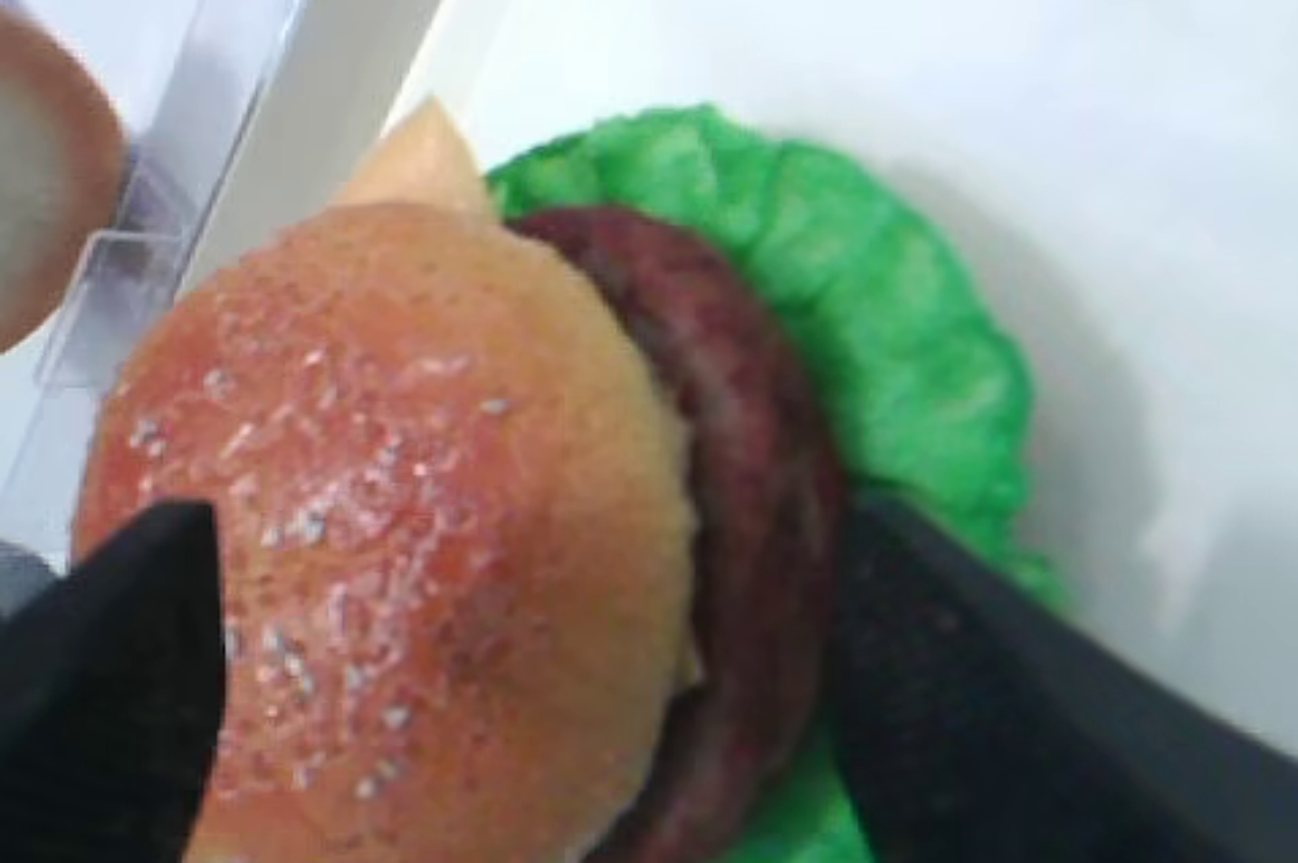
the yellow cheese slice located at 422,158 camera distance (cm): 18.6
